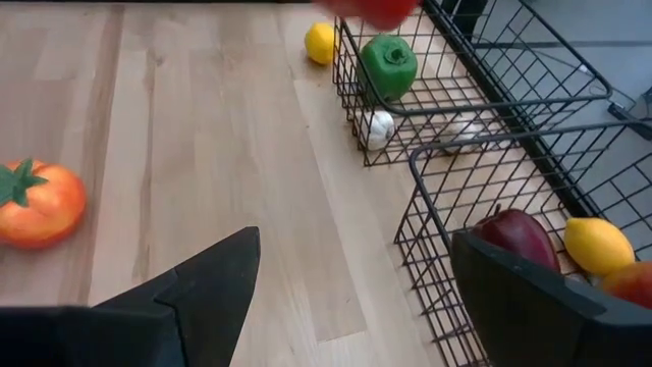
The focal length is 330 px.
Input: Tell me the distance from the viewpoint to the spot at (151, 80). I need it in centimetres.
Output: The camera is 44.1 cm from the spot at (151, 80).
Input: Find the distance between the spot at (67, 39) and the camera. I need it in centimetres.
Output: Depth: 46.3 cm.
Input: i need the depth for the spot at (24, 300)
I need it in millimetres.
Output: Approximately 277 mm.
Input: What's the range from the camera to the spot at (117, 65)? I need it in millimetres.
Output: Depth: 447 mm.
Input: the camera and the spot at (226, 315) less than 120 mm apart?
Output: yes
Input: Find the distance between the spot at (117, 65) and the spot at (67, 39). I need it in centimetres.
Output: approx 9.3 cm
